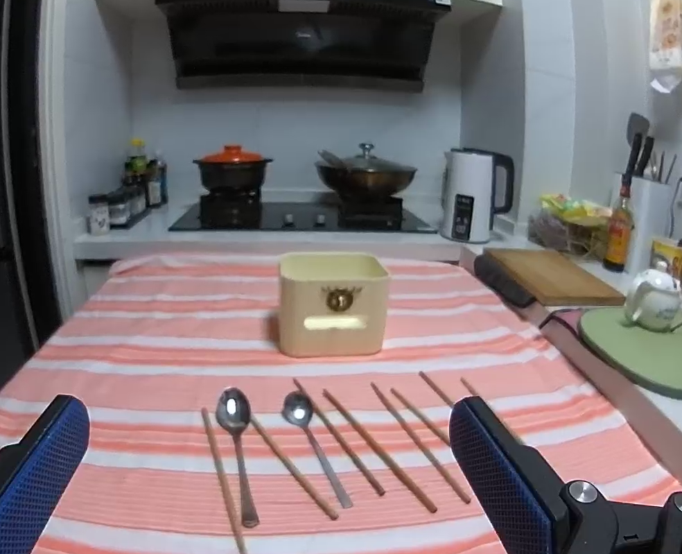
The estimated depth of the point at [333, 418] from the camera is 50.7 centimetres.
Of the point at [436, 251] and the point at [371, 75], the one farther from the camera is the point at [371, 75].
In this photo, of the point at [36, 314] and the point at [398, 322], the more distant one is the point at [36, 314].
